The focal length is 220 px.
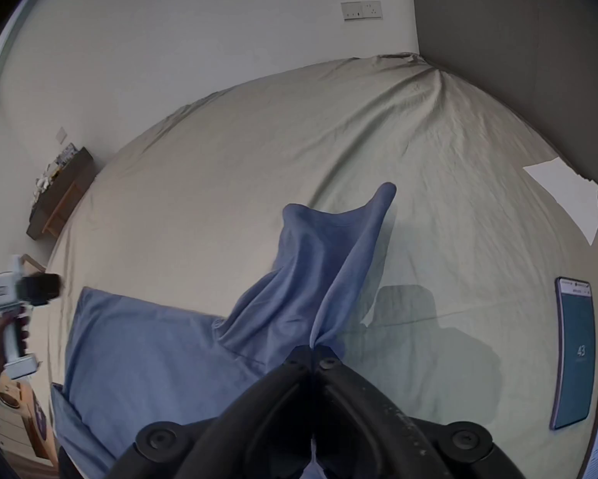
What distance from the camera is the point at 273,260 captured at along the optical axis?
0.761 ft

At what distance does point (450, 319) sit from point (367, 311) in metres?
0.076

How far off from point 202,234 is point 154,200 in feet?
0.761

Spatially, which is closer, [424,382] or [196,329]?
[424,382]

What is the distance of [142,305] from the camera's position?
0.257 m

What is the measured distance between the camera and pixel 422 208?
219 millimetres

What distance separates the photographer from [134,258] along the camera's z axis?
323 millimetres

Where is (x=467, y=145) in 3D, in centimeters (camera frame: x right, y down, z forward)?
(26.8, -16.0, 26.2)

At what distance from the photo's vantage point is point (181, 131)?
0.678 m

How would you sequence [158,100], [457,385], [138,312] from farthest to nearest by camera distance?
[158,100]
[138,312]
[457,385]

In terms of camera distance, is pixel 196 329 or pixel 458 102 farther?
pixel 458 102

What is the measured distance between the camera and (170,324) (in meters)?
0.224

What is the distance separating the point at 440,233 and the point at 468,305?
0.080 m

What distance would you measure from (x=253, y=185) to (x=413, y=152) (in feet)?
0.803

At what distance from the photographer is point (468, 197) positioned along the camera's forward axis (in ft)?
0.687

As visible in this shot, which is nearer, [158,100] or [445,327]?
[445,327]

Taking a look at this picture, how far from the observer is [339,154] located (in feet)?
1.024

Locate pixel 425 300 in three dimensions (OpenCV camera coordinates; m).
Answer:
(0.110, 0.052, 0.164)

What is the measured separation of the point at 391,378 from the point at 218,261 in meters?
0.225

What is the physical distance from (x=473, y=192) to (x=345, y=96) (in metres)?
0.399

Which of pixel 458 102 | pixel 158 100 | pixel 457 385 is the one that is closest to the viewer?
pixel 457 385

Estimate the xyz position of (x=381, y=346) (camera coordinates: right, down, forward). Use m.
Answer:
(0.066, 0.087, 0.155)

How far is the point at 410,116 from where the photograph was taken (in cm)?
33.9
